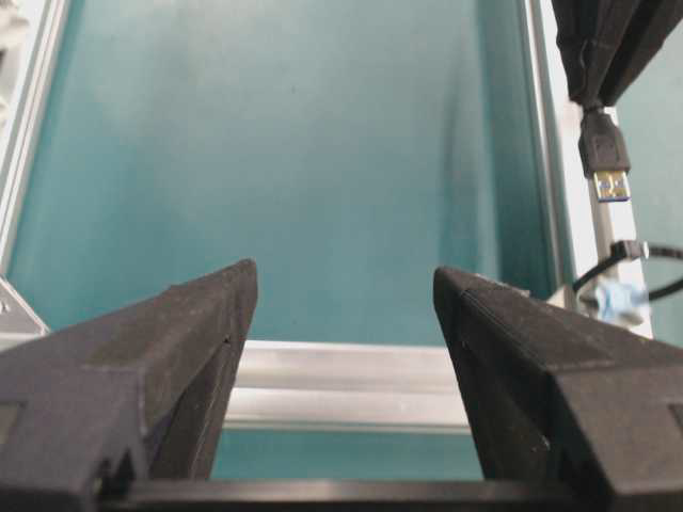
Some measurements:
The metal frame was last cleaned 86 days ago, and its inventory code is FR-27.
Q1. Point column 347, row 211 vs the plug at column 606, row 159: is the first one farther from the camera? (Y/N)
A1. Y.

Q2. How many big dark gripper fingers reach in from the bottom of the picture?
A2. There are two of them.

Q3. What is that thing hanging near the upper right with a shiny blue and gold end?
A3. It looks like a black USB-style plug.

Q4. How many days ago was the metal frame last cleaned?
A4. It was last cleaned 86 days ago.

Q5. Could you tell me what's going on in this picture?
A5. A dark gripper is seen over a teal surface framed by silver metal rails, with a black connector hanging at the upper right and a black cable at the right edge.

